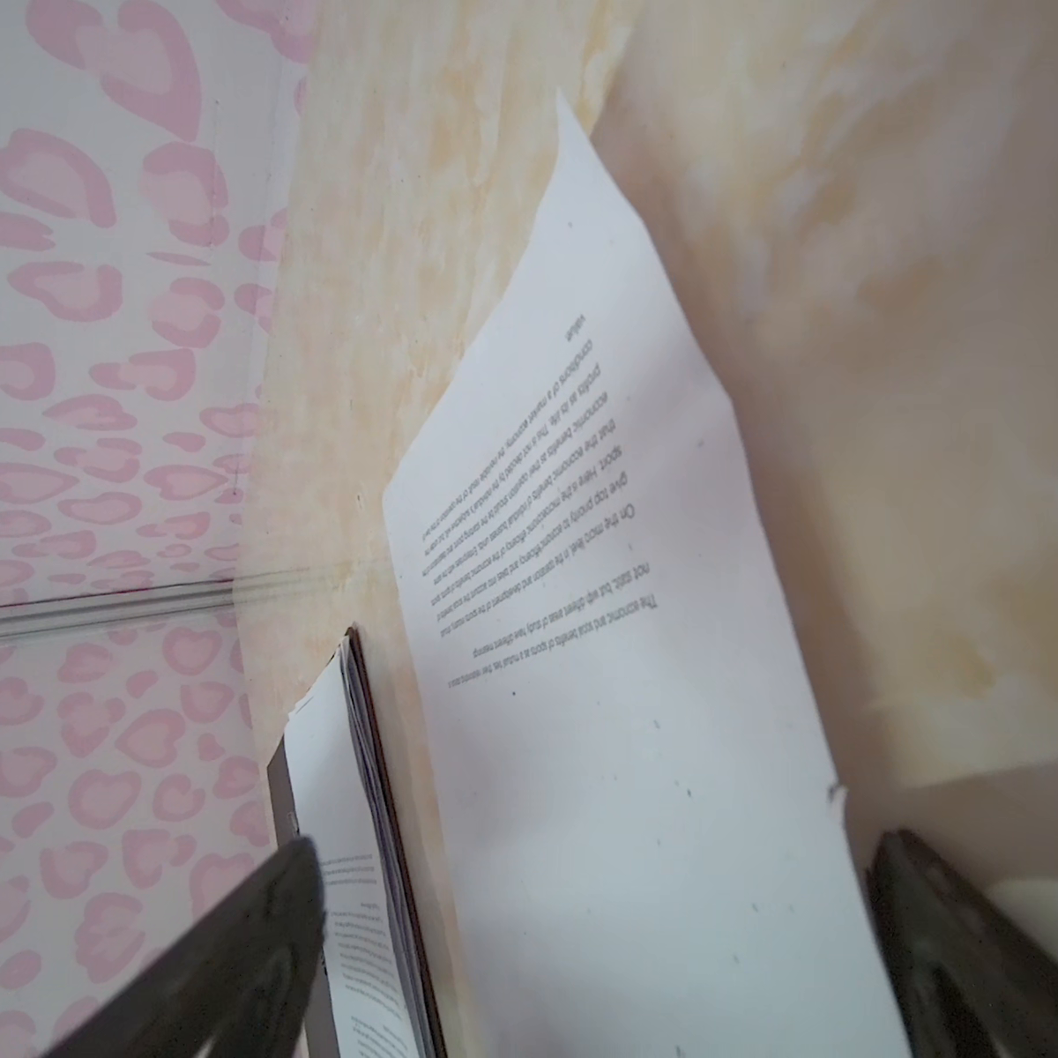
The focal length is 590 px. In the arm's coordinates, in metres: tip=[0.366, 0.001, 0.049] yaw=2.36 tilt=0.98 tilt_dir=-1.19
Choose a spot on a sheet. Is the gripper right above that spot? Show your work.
Sheet: pixel (628, 642)
Spot straight below the gripper: (754, 783)
Error right in the image ≈ -0.038 m
Error up in the image ≈ 0.017 m
Image right, in the arm's axes = (cos(yaw), sin(yaw)) = (cos(2.36), sin(2.36)) = (-0.710, 0.704)
Image up, in the arm's axes = (-sin(yaw), cos(yaw)) = (-0.704, -0.710)
Move = error right × image right + error up × image up = -0.038 × (-0.710, 0.704) + 0.017 × (-0.704, -0.710) = (0.015, -0.039) m
Goal = tip + move = (0.366, 0.001) + (0.015, -0.039) = (0.381, -0.038) m
Distance to move = √(0.015² + (-0.039)²) = 0.042 m
Lined up (within 0.02 m)? 0.042 ≥ 0.02, so no
